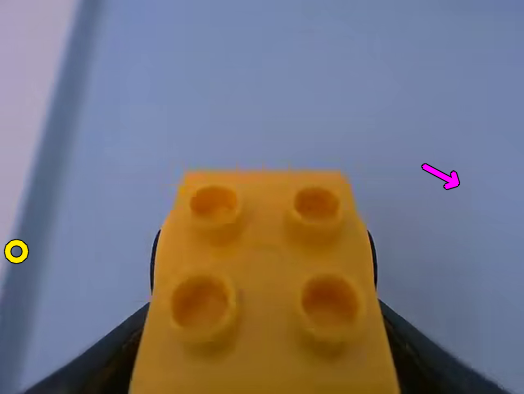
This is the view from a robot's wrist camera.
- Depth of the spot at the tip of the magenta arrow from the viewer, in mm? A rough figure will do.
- Approximately 146 mm.
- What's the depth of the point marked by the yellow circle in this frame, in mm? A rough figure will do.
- Approximately 129 mm.
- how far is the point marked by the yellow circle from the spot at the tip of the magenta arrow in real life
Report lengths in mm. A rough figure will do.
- Approximately 192 mm.
